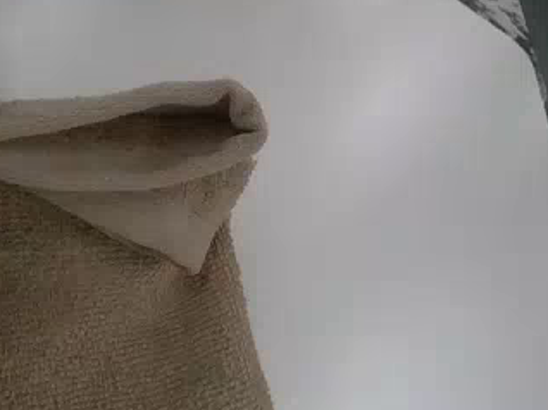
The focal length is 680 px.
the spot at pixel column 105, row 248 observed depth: 296 millimetres
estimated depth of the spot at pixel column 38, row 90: 353 millimetres
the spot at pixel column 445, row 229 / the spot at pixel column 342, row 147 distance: 93 millimetres
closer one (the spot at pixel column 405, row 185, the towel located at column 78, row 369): the towel located at column 78, row 369
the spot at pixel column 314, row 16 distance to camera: 582 millimetres
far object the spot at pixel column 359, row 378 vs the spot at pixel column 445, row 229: the spot at pixel column 445, row 229
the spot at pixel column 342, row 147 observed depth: 481 millimetres
